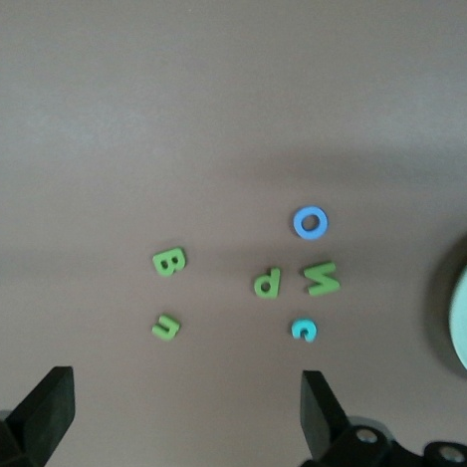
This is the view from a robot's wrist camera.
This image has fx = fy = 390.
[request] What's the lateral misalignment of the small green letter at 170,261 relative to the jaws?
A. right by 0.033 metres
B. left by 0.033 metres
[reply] B
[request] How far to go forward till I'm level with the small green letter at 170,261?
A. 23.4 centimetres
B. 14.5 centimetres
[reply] A
